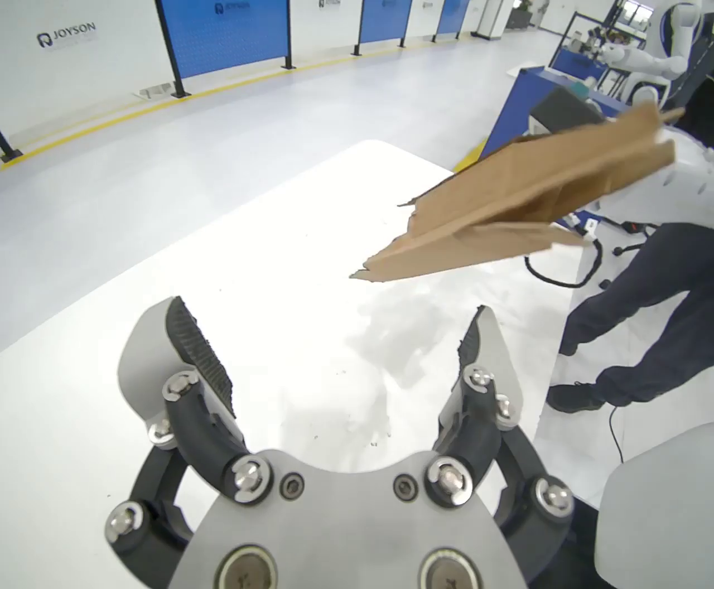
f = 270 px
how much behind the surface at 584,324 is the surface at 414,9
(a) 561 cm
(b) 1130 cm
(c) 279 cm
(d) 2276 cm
c
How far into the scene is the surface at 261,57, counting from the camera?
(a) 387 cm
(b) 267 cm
b
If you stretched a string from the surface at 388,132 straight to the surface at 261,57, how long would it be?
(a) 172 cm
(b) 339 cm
a
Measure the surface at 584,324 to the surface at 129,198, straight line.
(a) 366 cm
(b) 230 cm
b
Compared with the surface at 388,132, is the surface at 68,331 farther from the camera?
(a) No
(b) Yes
a
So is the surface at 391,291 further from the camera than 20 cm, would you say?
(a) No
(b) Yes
b
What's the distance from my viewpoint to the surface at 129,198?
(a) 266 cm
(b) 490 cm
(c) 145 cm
c
